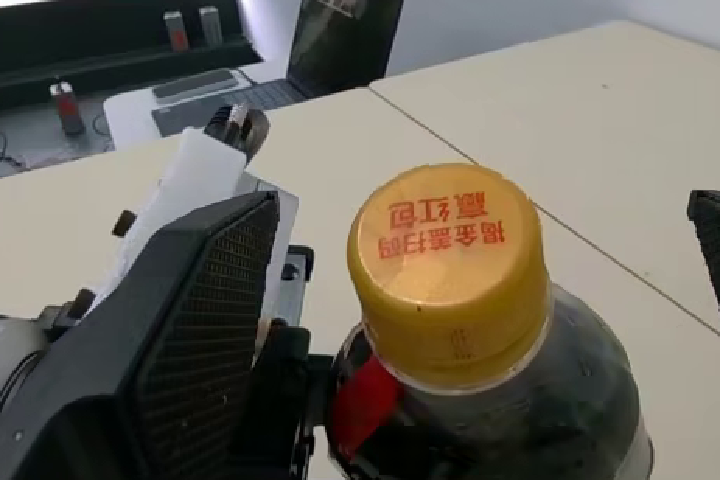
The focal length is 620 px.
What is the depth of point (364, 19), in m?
0.935
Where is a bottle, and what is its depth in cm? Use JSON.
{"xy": [484, 401], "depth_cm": 9.2}
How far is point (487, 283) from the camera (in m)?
0.076
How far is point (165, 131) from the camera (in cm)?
90.7
